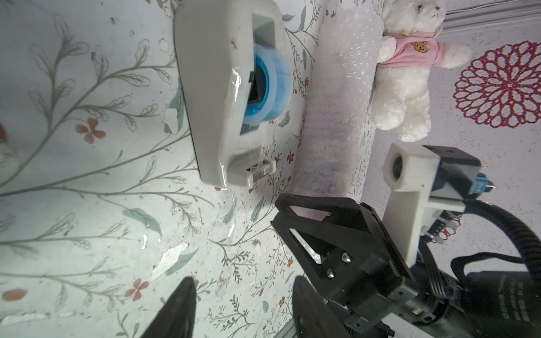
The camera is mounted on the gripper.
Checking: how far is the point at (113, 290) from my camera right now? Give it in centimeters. 11.5cm
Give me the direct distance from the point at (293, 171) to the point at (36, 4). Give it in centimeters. 24.8cm
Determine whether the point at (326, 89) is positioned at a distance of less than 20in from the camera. yes
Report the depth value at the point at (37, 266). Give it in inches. 3.3in
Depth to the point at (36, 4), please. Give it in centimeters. 7.3cm
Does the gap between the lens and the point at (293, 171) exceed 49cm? no
